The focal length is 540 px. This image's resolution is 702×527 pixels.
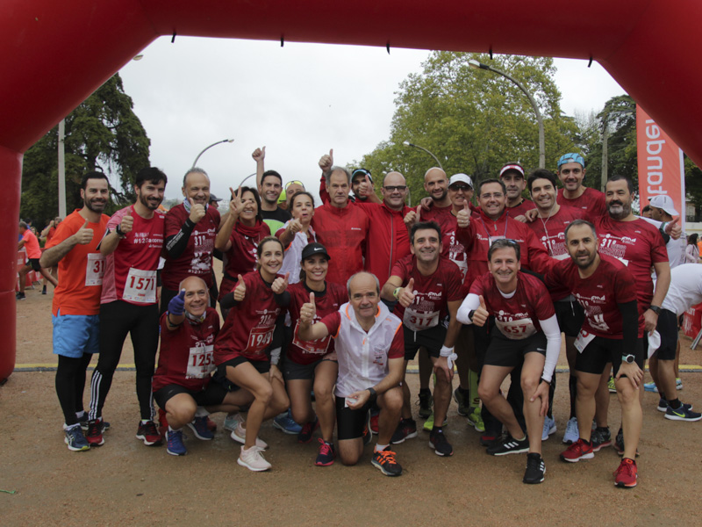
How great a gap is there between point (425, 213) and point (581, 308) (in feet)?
5.38

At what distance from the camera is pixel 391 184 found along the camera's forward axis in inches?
201

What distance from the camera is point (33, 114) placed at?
17.9ft

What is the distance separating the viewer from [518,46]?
5.26 m

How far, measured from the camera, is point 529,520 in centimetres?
325

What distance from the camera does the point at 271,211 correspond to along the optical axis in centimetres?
582

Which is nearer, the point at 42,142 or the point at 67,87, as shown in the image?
the point at 67,87

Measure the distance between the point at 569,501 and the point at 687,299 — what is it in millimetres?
2845

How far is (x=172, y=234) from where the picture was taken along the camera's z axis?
464cm

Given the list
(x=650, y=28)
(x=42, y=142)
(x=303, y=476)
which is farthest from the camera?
(x=42, y=142)

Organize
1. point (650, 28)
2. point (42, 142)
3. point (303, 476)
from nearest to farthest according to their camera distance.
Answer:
point (303, 476) < point (650, 28) < point (42, 142)

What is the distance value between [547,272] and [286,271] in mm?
2353

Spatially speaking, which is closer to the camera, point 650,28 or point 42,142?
point 650,28

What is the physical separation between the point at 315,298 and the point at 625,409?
2524 millimetres

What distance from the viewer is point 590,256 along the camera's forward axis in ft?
12.7

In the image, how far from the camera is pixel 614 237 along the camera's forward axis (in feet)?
15.2

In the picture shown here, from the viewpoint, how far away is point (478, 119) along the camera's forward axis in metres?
28.8

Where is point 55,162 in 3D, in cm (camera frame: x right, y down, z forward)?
(-1725, -589, 3294)

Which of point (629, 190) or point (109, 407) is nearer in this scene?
point (629, 190)

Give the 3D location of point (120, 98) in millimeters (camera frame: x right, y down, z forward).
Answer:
(-13956, -10009, 33954)

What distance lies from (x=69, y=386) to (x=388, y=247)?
9.64 feet

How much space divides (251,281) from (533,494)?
2.61 metres

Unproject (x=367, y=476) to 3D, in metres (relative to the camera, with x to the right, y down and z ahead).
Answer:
(0.12, 1.55, 3.96)
